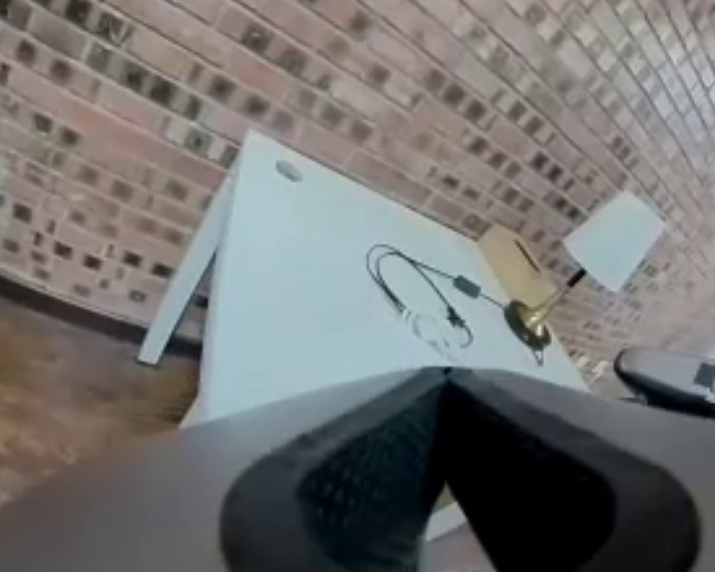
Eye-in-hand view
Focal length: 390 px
Estimate, in the real 3D scene, the distance from point (555, 180) to point (297, 53). Roughly is fine.
=> ~30 in.
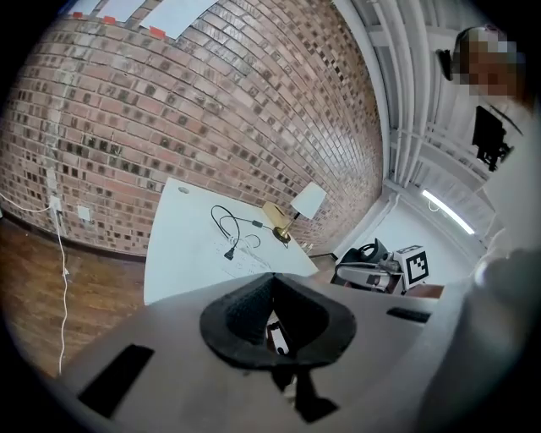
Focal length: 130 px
Estimate, in the real 3D scene, the distance from point (221, 254) to point (340, 128). Roughly is fine.
=> ~50 in.
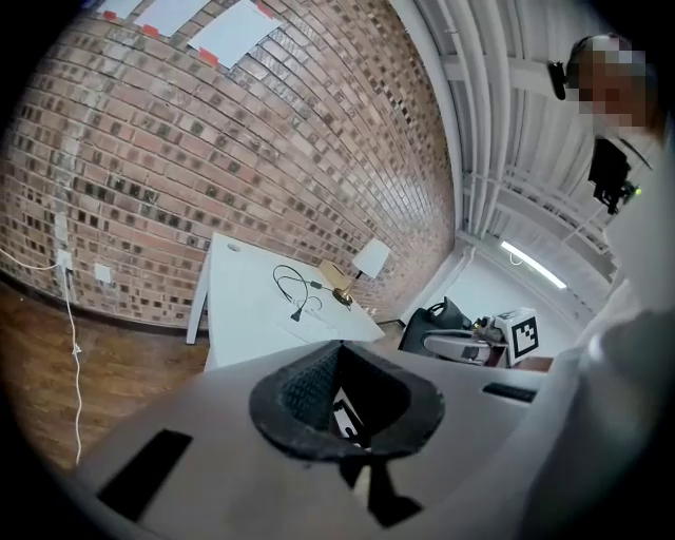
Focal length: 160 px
Estimate, in the real 3D scene, the distance from point (219, 145) to point (333, 330). Roughly is fine.
=> ~33 in.
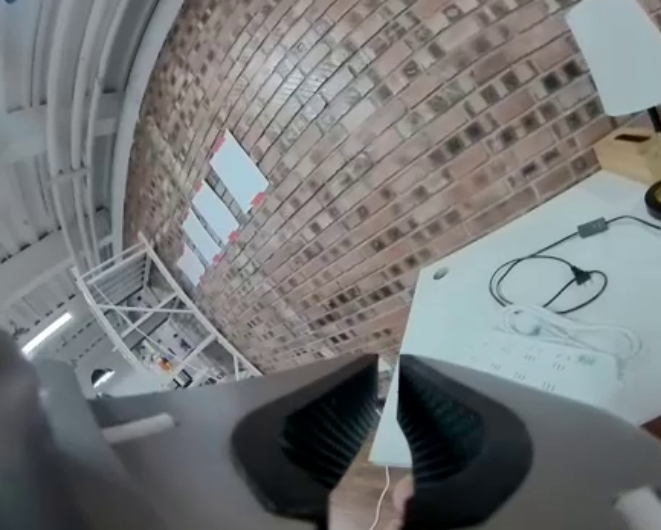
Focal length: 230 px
Estimate, in the real 3D scene, the distance from point (312, 127) to point (493, 190). Roughly is fine.
=> ~24 in.
